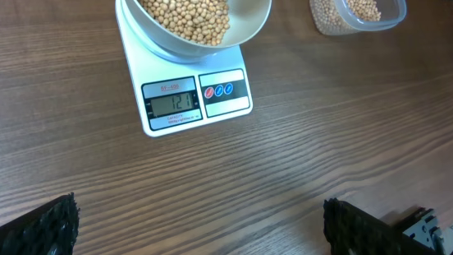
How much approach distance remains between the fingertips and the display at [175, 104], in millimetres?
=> Measured along the approach axis, the fingertips are short of the display at [175, 104] by 221 millimetres.
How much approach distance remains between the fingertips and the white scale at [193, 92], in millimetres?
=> Measured along the approach axis, the fingertips are short of the white scale at [193, 92] by 237 millimetres.
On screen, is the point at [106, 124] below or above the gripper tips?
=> In the photo, the point at [106, 124] is above the gripper tips.
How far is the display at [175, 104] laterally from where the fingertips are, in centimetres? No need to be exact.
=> To be in line with the display at [175, 104], the fingertips should slide 4 centimetres to the left.
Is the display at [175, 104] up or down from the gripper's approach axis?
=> To aim directly at the display at [175, 104], the end effector must shift, in its own frame, down.
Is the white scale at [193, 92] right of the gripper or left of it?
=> Horizontally, the white scale at [193, 92] is offset from the gripper to the left.
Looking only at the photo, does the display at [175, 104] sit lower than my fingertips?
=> No.
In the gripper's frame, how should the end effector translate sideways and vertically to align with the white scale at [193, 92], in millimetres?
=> The in-plane displacement from the gripper axis to the white scale at [193, 92] amounts to 18 millimetres to the left and 45 millimetres down.
